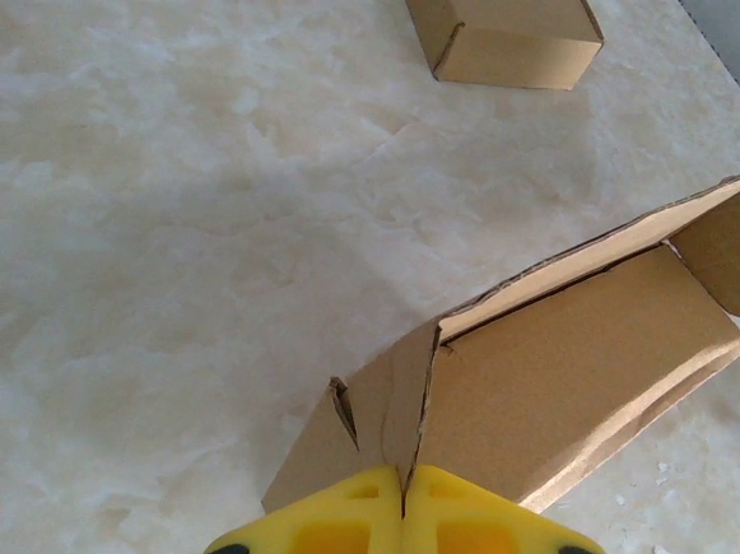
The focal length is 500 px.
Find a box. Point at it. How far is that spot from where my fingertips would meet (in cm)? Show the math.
Where the fingertips would meet: at (403, 492), depth ≈ 9.4 cm
Box: at (519, 43), depth ≈ 40.1 cm
Ahead = object depth - fingertip depth = 40.1 - 9.4 = 30.7 cm
Right of the fingertips ≈ 9.6 cm
Down from the fingertips ≈ -24.9 cm
Total distance = √(ahead² + right² + down²) = √(30.7² + 9.6² + (-24.9)²) = 40.7 cm
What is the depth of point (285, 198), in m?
0.318
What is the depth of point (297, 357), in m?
0.282
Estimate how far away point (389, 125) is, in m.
0.374
